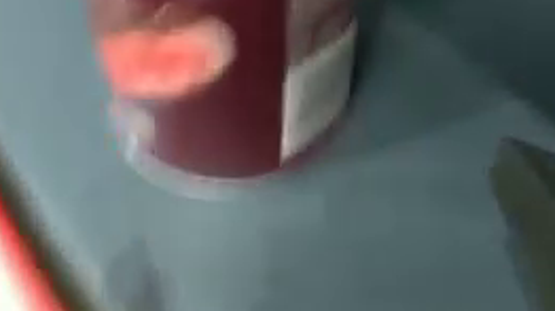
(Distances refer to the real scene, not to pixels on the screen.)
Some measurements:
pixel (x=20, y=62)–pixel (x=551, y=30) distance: 7 in
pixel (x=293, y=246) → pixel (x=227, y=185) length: 1 in
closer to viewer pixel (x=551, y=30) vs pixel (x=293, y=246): pixel (x=293, y=246)
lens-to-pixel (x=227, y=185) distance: 8 in
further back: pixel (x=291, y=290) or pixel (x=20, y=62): pixel (x=20, y=62)
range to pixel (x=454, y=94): 9 in
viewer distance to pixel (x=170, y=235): 7 in
